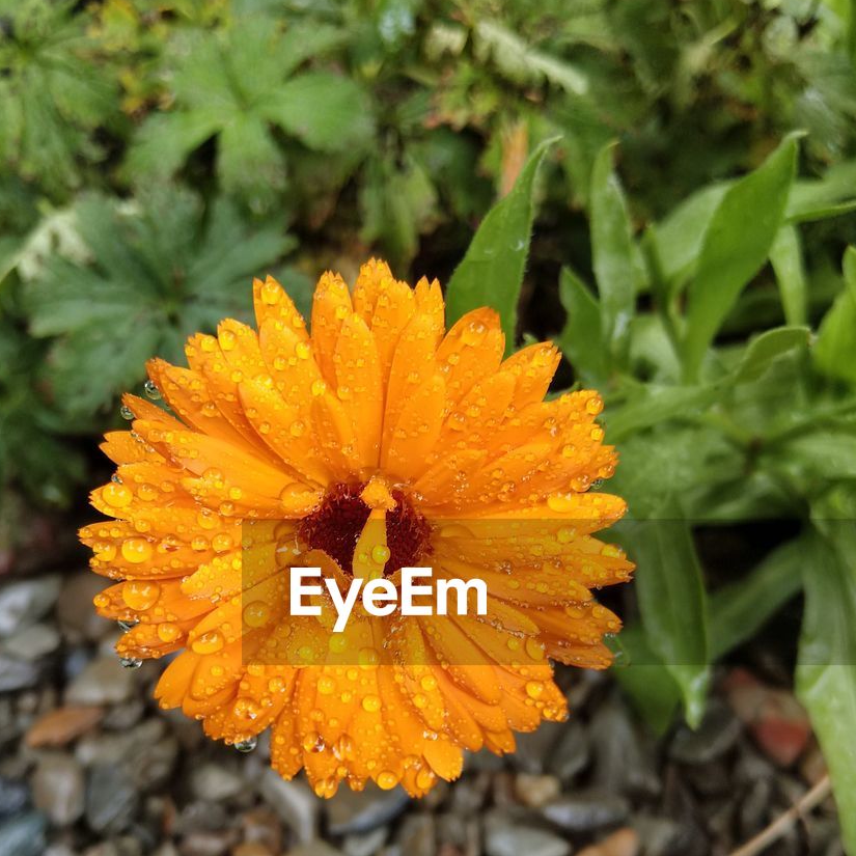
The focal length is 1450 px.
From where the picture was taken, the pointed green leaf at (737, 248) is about 21.1 centimeters away.
